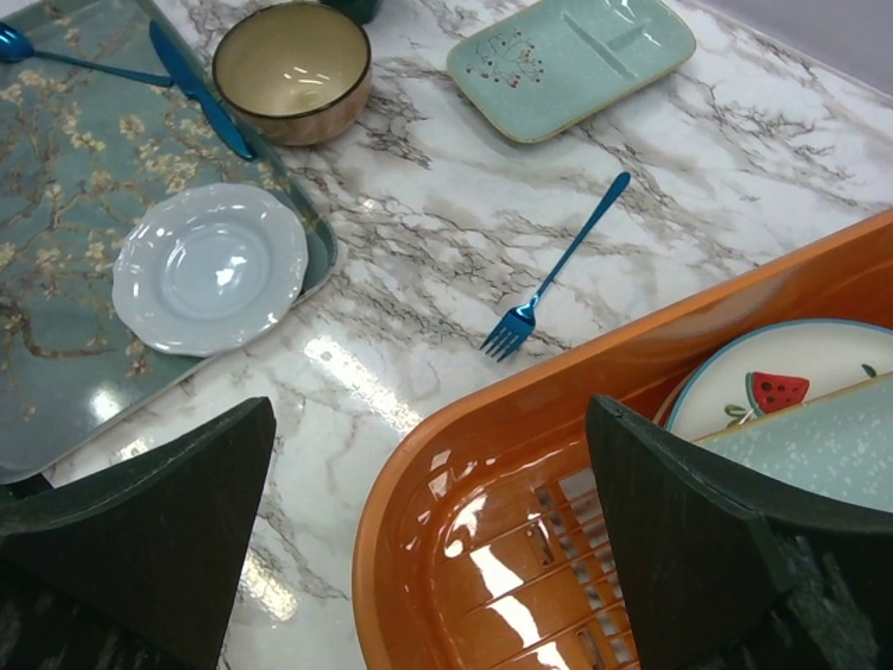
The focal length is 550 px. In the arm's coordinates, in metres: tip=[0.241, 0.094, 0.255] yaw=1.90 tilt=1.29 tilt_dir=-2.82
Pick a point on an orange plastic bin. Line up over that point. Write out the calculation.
Orange plastic bin: pixel (484, 564)
Spot straight below the gripper: (440, 482)
Error right in the image ≈ 0.024 m
Error up in the image ≈ -0.034 m
Image right, in the arm's axes = (cos(yaw), sin(yaw)) = (cos(1.90), sin(1.90)) = (-0.323, 0.946)
Image up, in the arm's axes = (-sin(yaw), cos(yaw)) = (-0.946, -0.323)
Move = error right × image right + error up × image up = 0.024 × (-0.323, 0.946) + (-0.034) × (-0.946, -0.323) = (0.024, 0.034) m
Goal = tip + move = (0.241, 0.094) + (0.024, 0.034) = (0.265, 0.128) m
Distance to move = √(0.024² + 0.034²) = 0.042 m
Already lined up (within 0.02 m)? 0.042 ≥ 0.02, so no
